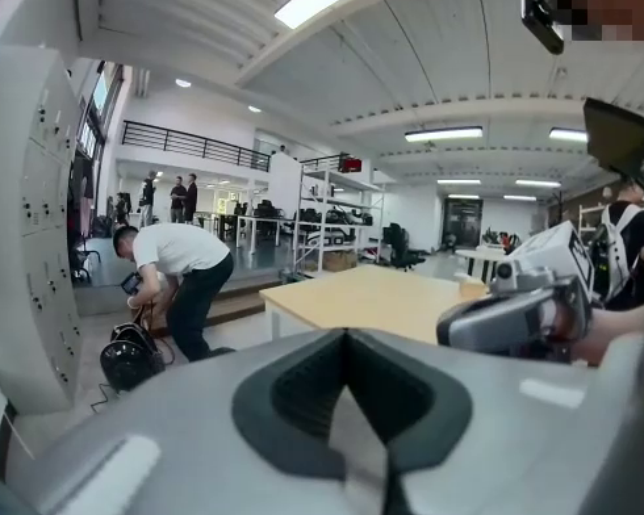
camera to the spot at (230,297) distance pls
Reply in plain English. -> The range from the camera to the spot at (230,297) is 224 centimeters.
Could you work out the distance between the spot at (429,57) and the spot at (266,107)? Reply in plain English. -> Taking depth into account, the spot at (429,57) and the spot at (266,107) are 217 centimeters apart.
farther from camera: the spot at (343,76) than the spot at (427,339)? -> Yes
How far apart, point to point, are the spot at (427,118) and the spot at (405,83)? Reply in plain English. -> The Euclidean distance from the spot at (427,118) to the spot at (405,83) measures 69 centimeters.
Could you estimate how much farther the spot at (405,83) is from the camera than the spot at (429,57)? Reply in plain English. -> The camera's distance to the spot at (405,83) is greater than its distance to the spot at (429,57) by 50 centimeters.
